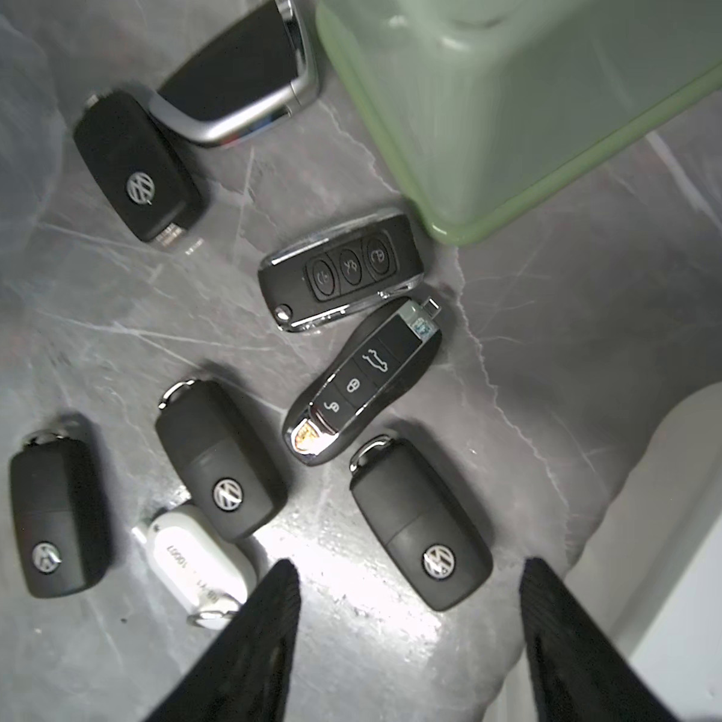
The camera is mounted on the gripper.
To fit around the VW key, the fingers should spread 35 millimeters.
